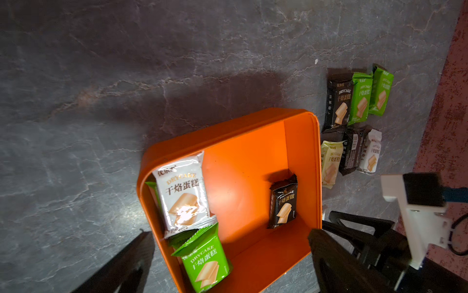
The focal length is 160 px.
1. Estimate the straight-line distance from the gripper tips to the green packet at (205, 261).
~0.117 m
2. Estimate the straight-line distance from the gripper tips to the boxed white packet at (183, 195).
~0.078 m
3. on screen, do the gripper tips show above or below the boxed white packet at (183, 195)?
below
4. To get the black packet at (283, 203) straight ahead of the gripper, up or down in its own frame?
down
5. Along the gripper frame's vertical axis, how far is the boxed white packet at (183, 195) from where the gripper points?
down: 0.023 m
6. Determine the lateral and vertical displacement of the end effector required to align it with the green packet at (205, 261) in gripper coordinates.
left: 0.031 m, down: 0.103 m
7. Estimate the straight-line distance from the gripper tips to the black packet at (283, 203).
~0.163 m
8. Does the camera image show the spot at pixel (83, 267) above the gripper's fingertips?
no
